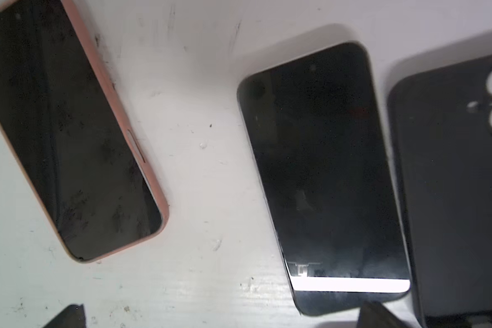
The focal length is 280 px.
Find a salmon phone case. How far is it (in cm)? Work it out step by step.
Pixel: (113, 95)
Endpoints: (13, 153), (119, 98)
Apparent size = sqrt((119 - 13)**2 + (153 - 98)**2) = 119 px
Physical size ~ 7.6 cm
Depth = focal length * physical size / apparent size = 280 * 7.6 / 119 = 17.9 cm
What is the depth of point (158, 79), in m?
0.167
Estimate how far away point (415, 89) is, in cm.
14.9
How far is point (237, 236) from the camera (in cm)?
18.1
